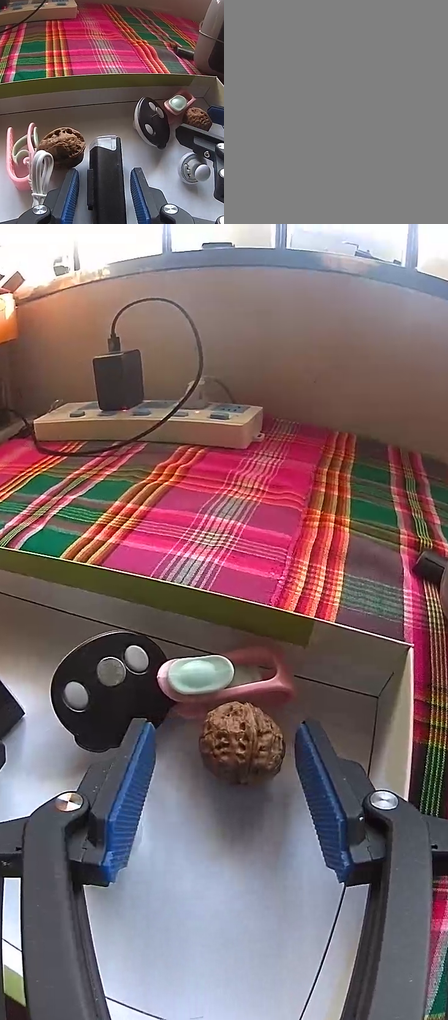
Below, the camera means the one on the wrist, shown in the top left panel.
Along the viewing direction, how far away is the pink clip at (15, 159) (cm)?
11.4
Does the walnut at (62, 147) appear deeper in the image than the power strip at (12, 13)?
no
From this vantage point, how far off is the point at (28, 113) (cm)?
15.7
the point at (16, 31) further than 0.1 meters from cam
yes
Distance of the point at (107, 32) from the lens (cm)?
30.0
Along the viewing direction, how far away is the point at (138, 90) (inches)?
7.1
